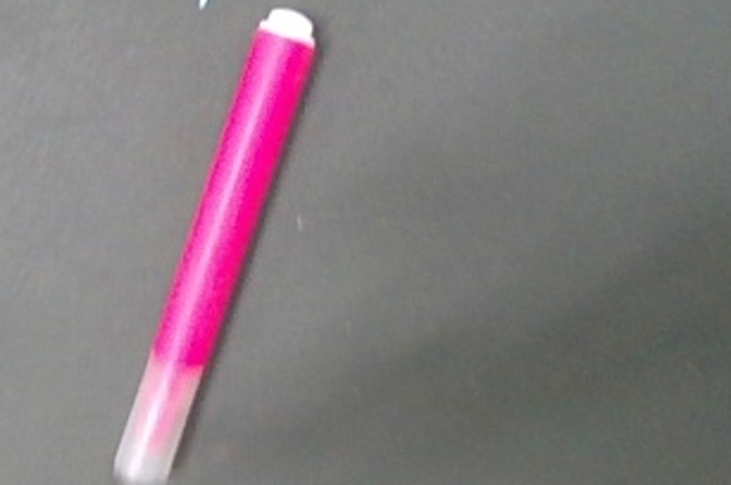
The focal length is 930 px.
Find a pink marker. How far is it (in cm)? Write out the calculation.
Position in the image: (275, 77)
Endpoints: (185, 242), (244, 261)
Size in pixels = sqrt((244 - 185)^2 + (261 - 242)^2) = 62 px
True size: about 1.7 cm
Depth = focal length * true size / size in pixels = 930 * 1.7 / 62 = 25.5 cm
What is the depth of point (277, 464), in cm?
26.4
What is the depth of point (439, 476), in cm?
26.4
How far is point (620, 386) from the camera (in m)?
0.259
